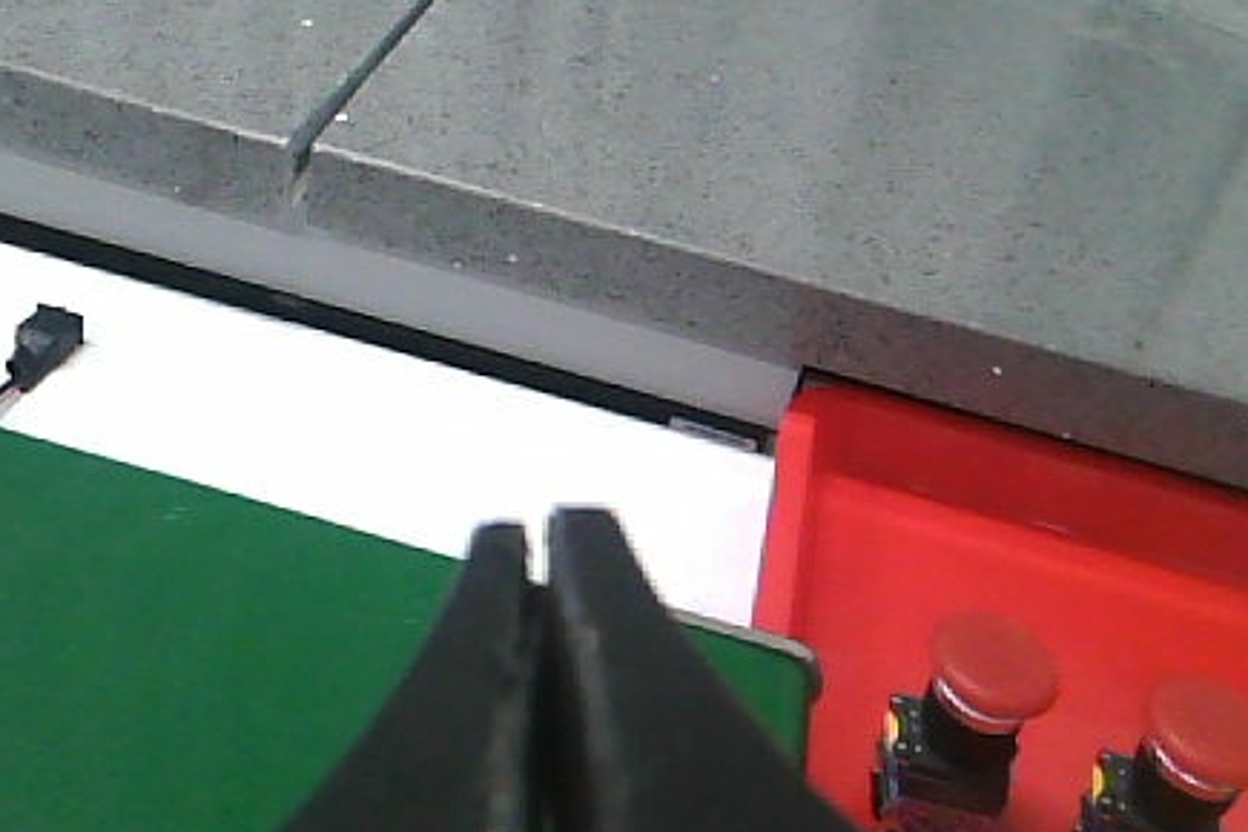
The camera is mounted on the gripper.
> Find the true width of the round red button cap at <996, 672>.
It's about 3.6 centimeters across.
> What's the camera's distance to the round red button cap at <996, 672>?
Looks like 41.7 centimeters.
> From the camera, how far is the red tray?
Approximately 58.5 centimeters.
